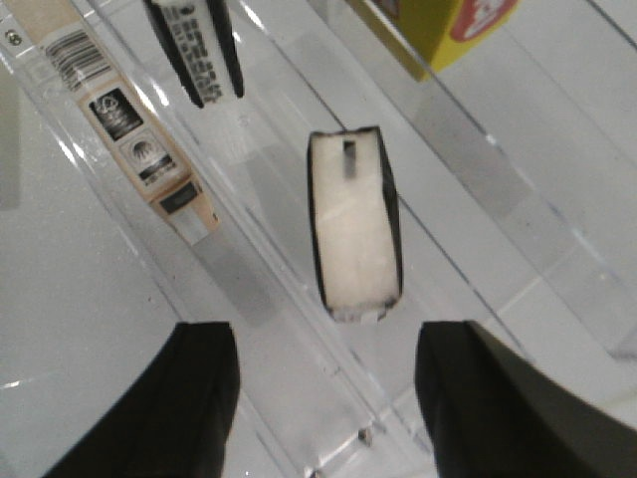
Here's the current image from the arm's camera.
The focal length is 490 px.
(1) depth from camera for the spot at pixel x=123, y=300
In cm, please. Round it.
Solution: 28
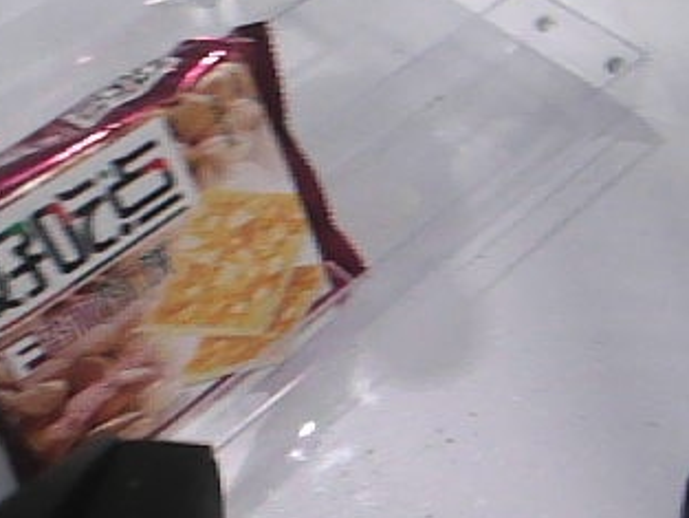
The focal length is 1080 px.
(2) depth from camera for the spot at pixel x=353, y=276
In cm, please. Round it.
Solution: 44
